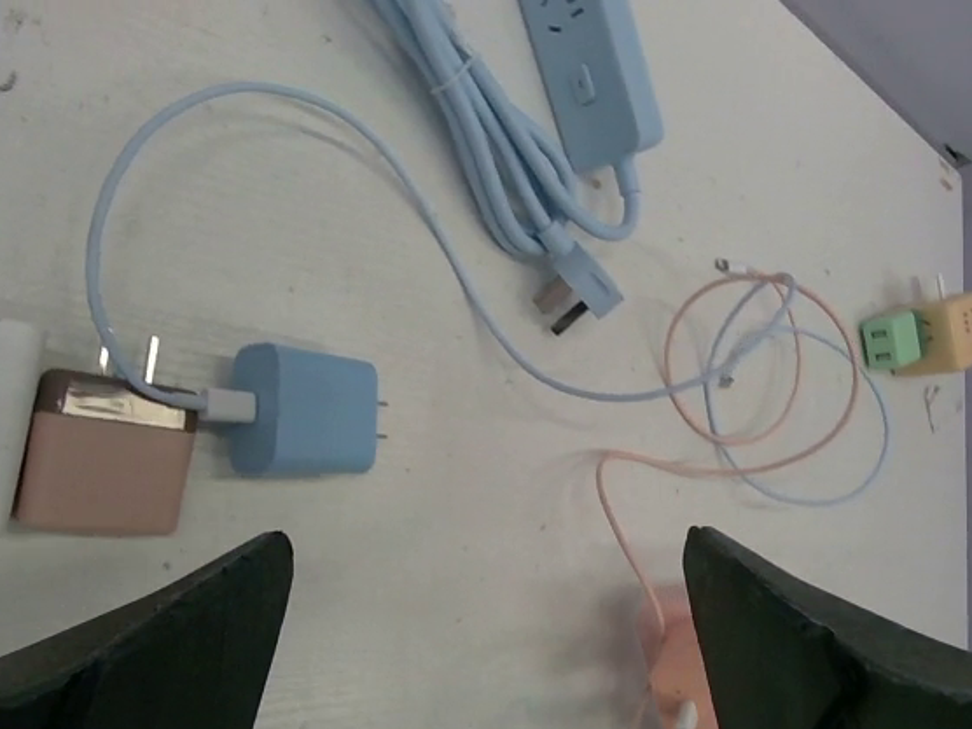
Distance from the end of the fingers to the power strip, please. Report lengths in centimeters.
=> 26.3
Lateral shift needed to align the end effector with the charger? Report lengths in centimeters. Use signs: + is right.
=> -6.3
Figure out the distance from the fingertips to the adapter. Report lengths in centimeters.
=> 11.8
